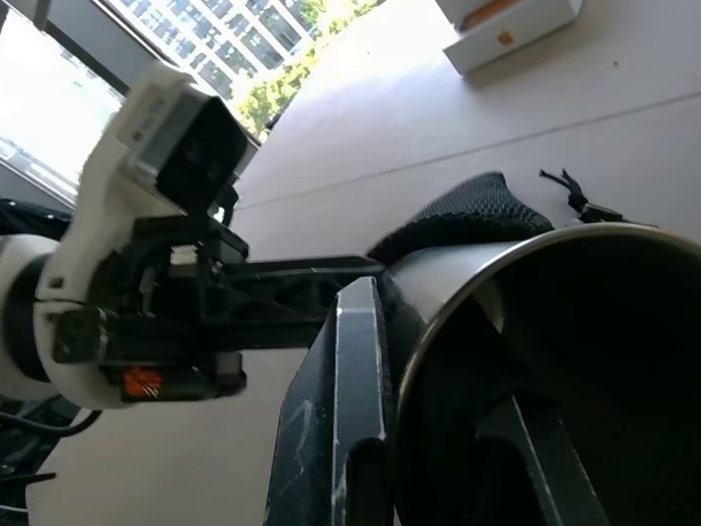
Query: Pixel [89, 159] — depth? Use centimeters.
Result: 14.8
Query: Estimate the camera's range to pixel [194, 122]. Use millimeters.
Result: 154
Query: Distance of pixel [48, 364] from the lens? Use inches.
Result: 5.4
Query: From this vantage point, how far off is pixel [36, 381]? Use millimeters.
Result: 160
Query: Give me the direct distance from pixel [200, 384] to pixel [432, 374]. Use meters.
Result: 0.094
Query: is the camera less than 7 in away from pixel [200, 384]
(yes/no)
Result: Yes.
